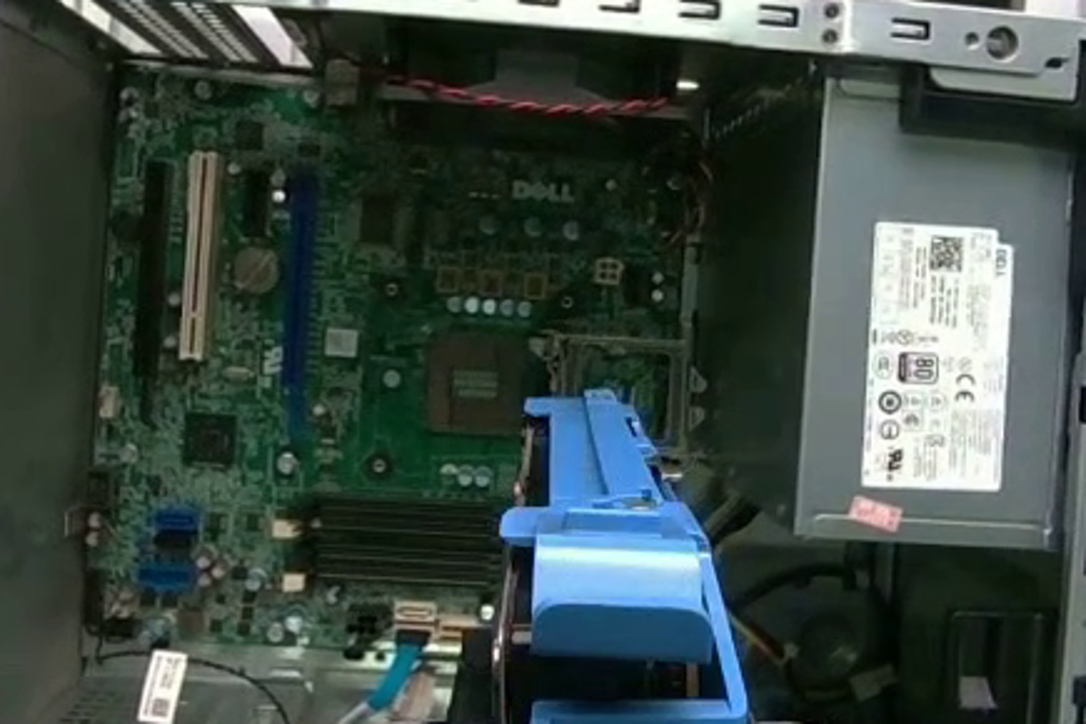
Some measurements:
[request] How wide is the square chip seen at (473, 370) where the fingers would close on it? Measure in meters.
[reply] The square chip seen at (473, 370): about 0.040 m.
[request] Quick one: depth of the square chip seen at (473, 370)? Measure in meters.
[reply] 0.420 m, roughly.
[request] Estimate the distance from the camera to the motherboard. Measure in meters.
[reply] About 0.417 m from the camera.
